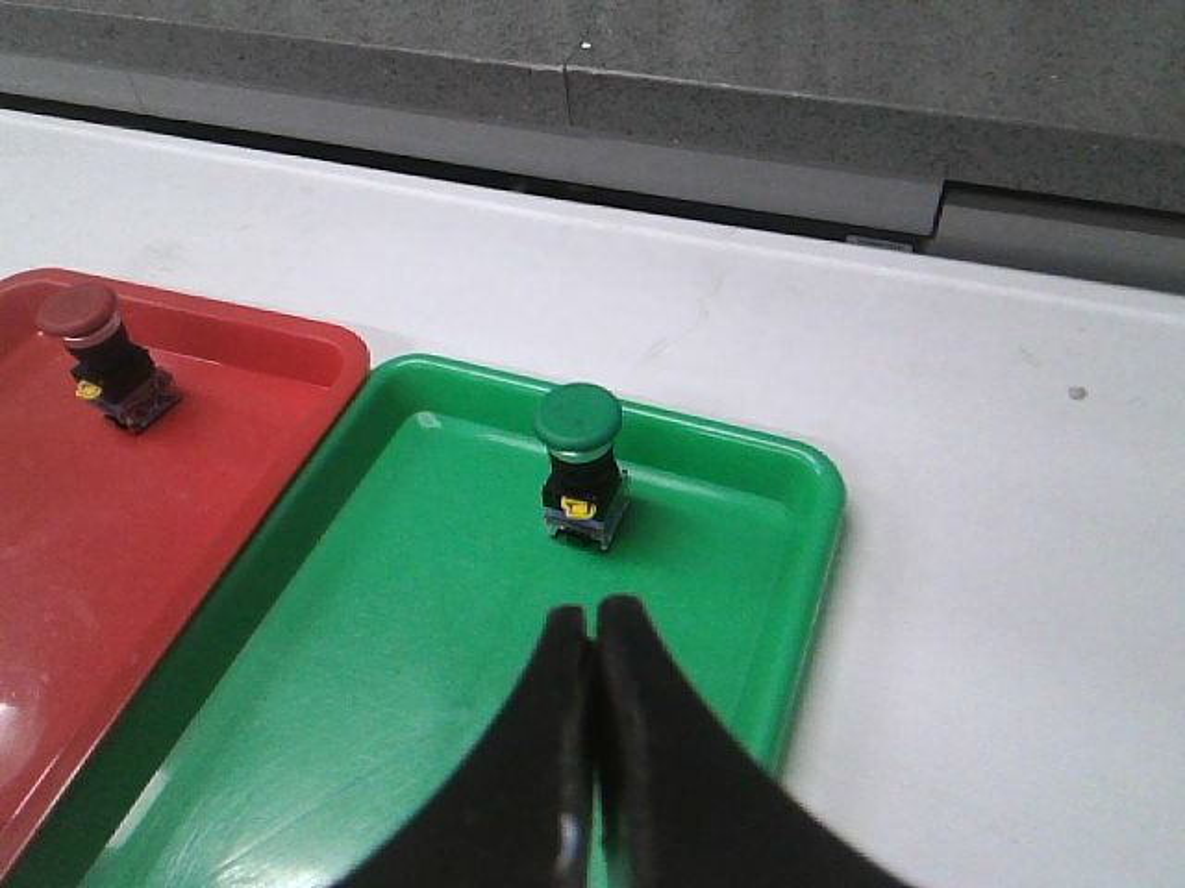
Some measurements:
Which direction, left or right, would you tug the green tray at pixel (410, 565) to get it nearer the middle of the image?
right
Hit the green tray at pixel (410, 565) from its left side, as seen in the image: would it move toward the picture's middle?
yes
